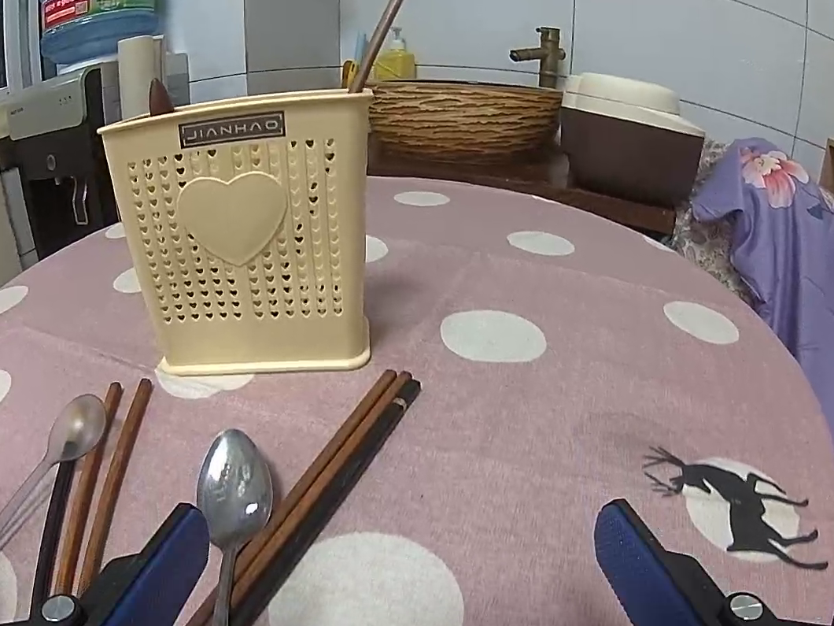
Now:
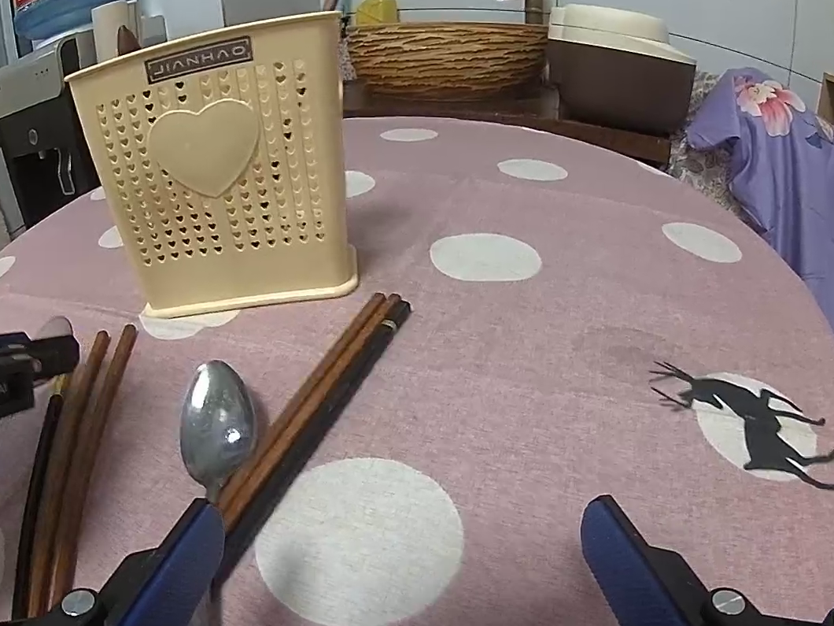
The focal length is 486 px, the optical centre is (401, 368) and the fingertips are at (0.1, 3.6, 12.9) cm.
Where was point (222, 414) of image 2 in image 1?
[241, 485]
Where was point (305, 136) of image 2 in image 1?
[330, 215]
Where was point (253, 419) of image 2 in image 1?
[269, 490]
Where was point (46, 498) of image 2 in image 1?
[62, 547]
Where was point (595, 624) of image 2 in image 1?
out of view
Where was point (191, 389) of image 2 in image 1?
[209, 455]
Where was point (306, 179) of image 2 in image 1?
[328, 256]
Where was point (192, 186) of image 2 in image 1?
[217, 253]
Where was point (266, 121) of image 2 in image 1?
[293, 197]
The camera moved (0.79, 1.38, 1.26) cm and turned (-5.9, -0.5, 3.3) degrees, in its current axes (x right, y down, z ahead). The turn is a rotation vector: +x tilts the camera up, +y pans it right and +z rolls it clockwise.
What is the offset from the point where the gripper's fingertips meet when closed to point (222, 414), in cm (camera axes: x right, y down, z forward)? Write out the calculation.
Match in image 1: (241, 485)
Lens distortion: small
Corrected for the turn = (241, 485) rotated by (5.9, 0.5, -3.3) degrees = (254, 442)
Disparity in x = 254 - 222 = 32 px
Pixels from centre = 254 - 401 = -147 px
Depth = (focal length * move right - pixels from centre * move ahead) / disparity = (486 * 0.79 - (-147) * 1.26) / 32 = (383.94 - (-185.22)) / 32 = 569.16 / 32 = 17.8 cm
Right of the camera: about -6.9 cm
Down from the camera: about 1.8 cm
Offset = (right, down, depth) - fingertips = (-6.9, 1.8, 17.8) - (0.1, 3.6, 12.9) = (-7.0, -1.8, 4.9) cm
Would closing now pinch that exact spot? no
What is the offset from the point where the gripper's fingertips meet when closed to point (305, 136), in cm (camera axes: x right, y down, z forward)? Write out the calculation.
Match in image 1: (330, 215)
Lens distortion: too large to triangulate
Estimated depth: about 21.0 cm
Right of the camera: about -4.6 cm
Down from the camera: about -11.1 cm
Offset = (right, down, depth) - fingertips = (-4.6, -11.1, 21.0) - (0.1, 3.6, 12.9) = (-4.7, -14.7, 8.1) cm
Would closing now pinch that exact spot? no
